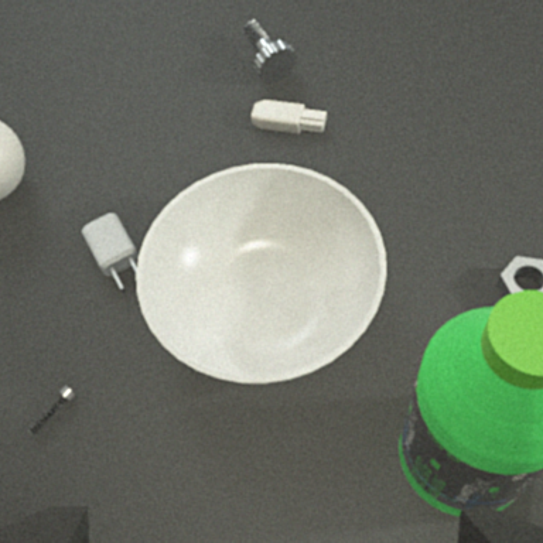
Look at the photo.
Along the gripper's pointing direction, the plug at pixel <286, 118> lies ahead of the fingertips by 35.9 cm.
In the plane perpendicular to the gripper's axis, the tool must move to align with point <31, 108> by 14.9 cm left and 8.9 cm up.
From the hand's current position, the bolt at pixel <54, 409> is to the left.
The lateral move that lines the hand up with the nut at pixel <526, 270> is 16.0 cm right.
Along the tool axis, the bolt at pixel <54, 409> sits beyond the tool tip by 25.4 cm.
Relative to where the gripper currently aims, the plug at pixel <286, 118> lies 3.3 cm right and 8.1 cm up.
